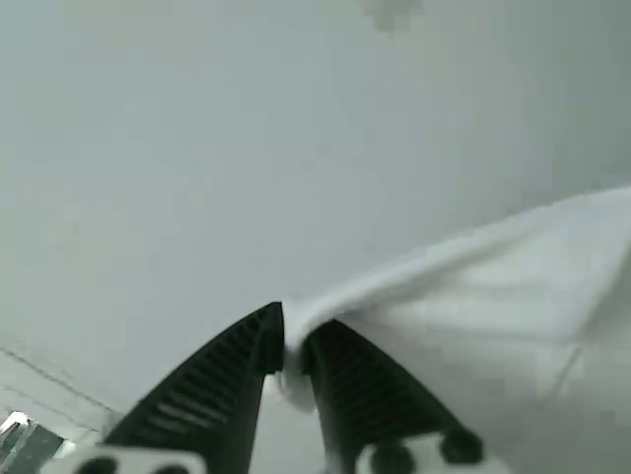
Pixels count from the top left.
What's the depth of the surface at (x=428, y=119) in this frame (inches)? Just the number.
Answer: 18.8
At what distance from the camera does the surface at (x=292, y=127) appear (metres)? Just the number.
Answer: 0.458
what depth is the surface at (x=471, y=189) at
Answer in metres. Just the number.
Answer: 0.512
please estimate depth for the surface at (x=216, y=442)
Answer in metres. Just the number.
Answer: 0.081
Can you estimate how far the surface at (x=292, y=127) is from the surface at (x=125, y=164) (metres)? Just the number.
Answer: 0.170
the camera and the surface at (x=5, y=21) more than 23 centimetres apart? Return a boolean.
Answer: True
